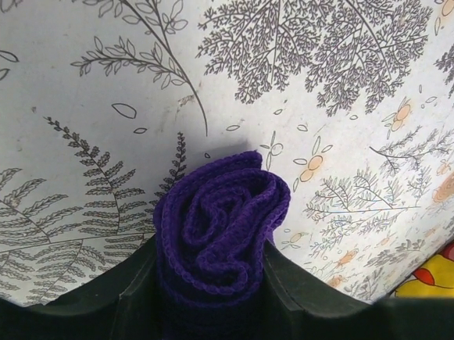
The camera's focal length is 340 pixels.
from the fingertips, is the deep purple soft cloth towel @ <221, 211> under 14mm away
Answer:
no
